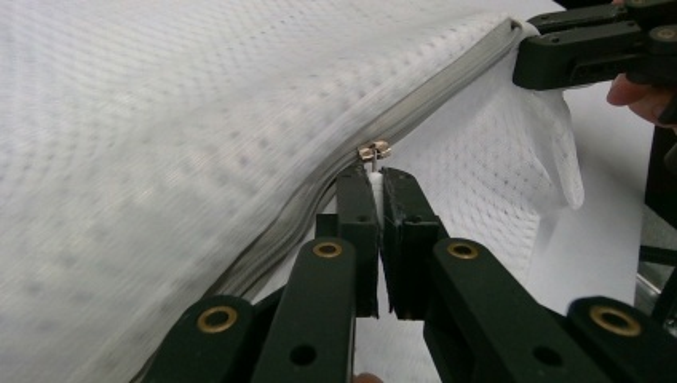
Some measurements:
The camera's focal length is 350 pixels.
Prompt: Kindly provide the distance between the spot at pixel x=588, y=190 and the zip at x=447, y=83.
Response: approximately 14.7 cm

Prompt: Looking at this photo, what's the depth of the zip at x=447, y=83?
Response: approximately 13.0 cm

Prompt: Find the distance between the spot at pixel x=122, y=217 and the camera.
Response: approximately 10.6 cm

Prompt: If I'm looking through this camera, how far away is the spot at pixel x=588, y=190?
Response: approximately 21.3 cm

